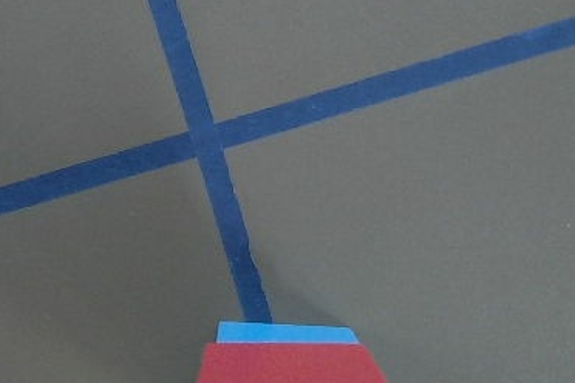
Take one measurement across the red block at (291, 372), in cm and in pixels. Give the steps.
True size ≈ 5.1 cm
Opposite edges: (200, 372), (382, 372)
Size in pixels = 382 - 200 = 182 px
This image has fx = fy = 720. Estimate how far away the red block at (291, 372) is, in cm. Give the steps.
Distance = focal length * true size / size in pixels = 720 * 5.1 / 182 = 20.2 cm
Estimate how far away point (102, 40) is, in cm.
26.3
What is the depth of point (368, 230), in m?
0.269
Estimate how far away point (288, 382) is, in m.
0.189
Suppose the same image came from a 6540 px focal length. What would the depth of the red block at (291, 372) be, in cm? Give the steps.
Distance = focal length * true size / size in pixels = 6540 * 5.1 / 182 = 183.3 cm
